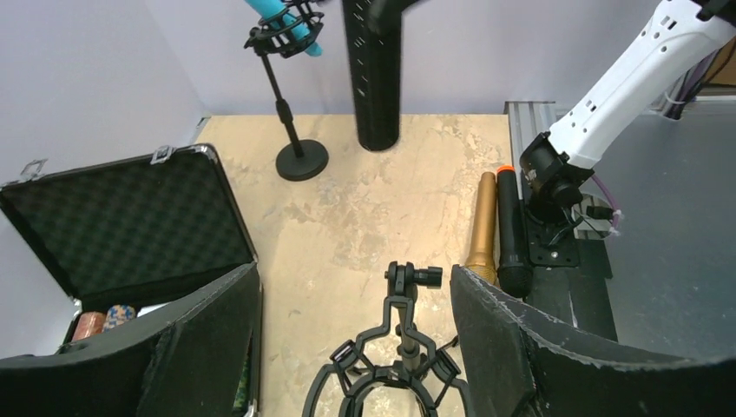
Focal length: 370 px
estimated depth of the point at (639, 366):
0.047 meters
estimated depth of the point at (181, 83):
0.860 meters
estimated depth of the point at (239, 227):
0.548 meters
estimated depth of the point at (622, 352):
0.068 meters
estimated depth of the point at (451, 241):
0.614 meters
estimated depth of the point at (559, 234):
0.565 meters
